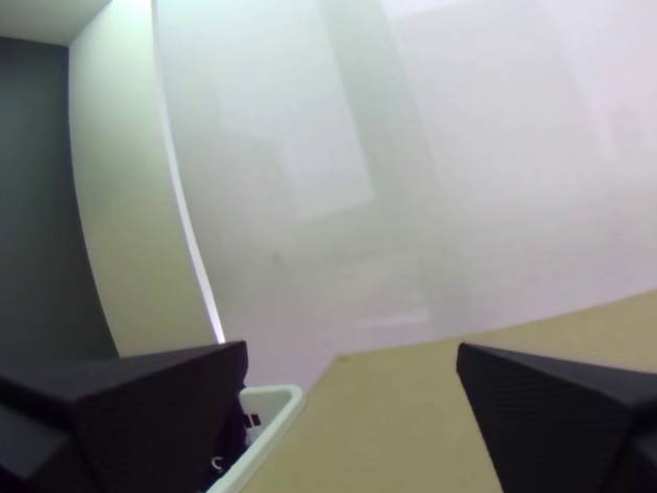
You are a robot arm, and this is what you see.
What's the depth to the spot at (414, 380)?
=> 43.8 cm
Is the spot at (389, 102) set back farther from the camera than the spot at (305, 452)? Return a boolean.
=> true
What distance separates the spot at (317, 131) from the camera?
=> 69.5 cm
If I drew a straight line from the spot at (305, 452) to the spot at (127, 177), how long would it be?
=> 91.4 cm
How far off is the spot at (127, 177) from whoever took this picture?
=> 92.0 cm
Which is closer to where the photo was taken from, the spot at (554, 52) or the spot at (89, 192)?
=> the spot at (554, 52)
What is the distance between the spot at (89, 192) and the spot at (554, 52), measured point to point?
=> 133.9 cm
